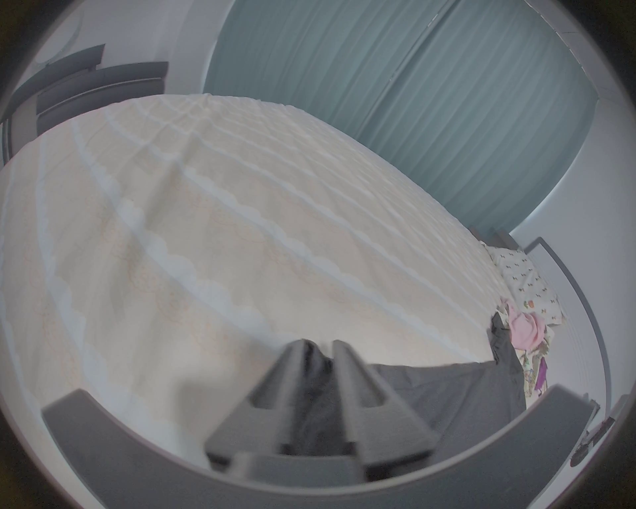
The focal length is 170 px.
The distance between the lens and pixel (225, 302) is 95 mm.
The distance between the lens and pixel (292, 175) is 233 mm.
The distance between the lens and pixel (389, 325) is 144 mm.
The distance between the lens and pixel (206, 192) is 140 mm.
